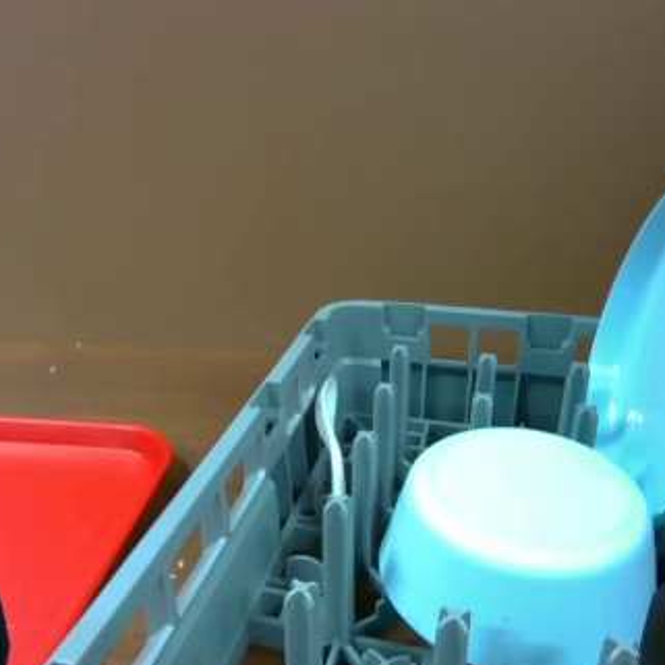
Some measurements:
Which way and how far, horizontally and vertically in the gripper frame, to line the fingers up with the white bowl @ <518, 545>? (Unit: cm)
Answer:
6.8 right / 8.5 down
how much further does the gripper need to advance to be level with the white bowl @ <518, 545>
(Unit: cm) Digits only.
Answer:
12.1
